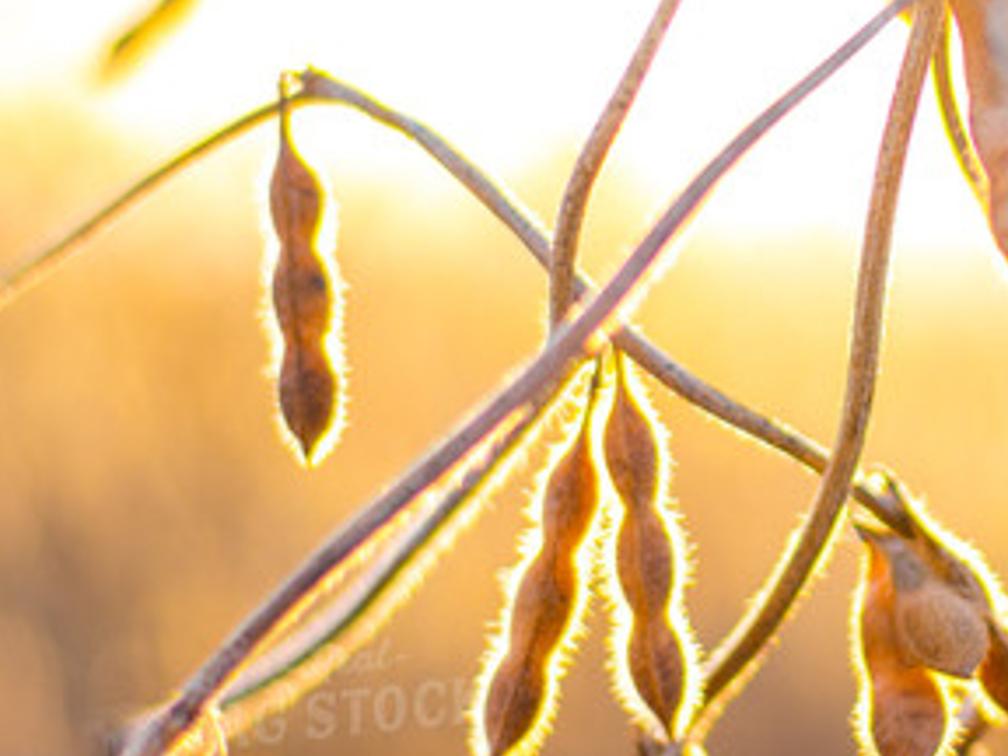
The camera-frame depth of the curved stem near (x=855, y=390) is 0.38 m.
